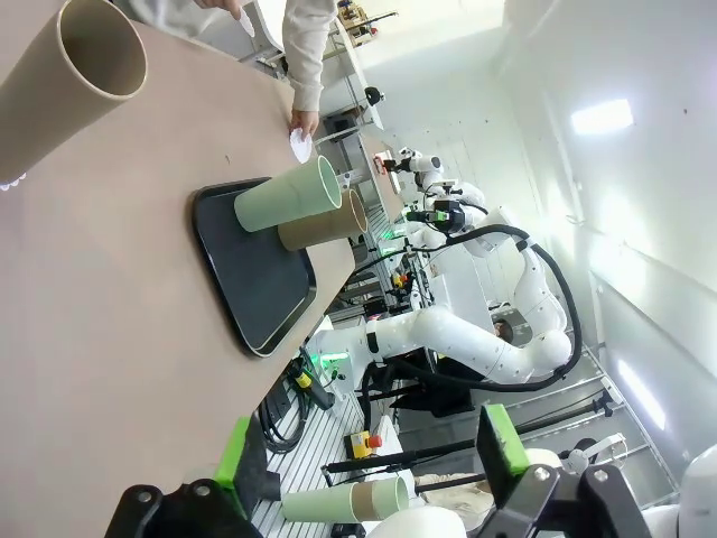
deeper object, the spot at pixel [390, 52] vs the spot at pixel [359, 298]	the spot at pixel [390, 52]
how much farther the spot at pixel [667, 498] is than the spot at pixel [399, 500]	4.0 ft
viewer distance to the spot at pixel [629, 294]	9.6 ft
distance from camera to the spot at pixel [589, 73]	7.9 ft
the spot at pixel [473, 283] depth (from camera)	8.6 ft
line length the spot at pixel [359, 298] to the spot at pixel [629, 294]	7.6 ft
